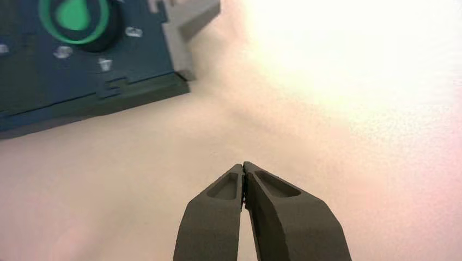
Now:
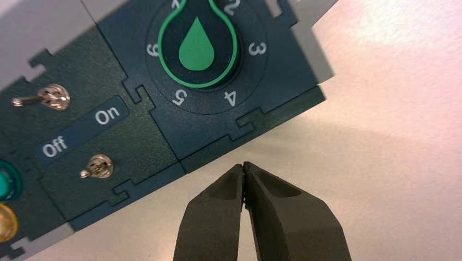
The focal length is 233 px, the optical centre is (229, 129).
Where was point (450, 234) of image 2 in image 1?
out of view
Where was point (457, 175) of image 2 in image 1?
[428, 245]
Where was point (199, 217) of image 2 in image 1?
on the gripper
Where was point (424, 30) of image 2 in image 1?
[440, 136]
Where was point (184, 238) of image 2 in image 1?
on the gripper
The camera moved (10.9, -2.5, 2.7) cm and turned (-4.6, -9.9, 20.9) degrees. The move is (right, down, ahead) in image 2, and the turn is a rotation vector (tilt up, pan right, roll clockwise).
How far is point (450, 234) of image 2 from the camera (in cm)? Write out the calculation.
In image 1: out of view, so can't triangulate
Depth ≈ 22.3 cm
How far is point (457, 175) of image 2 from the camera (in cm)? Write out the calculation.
In image 1: (428, 245)
Lens distortion: small
Without the rotation = (428, 245) rotated by (4.6, 9.9, -20.9) degrees = (536, 145)
Parallax in x = 536 − 457 = 79 px
Pixels from centre = 536 − 229 = 307 px
Depth = (focal length × move right − pixels from centre × move ahead) ÷ parallax = (233 × 10.9 − 307 × 2.7) ÷ 79 = (2539.7 − 828.9) ÷ 79 = 1710.8 ÷ 79 = 21.7 cm
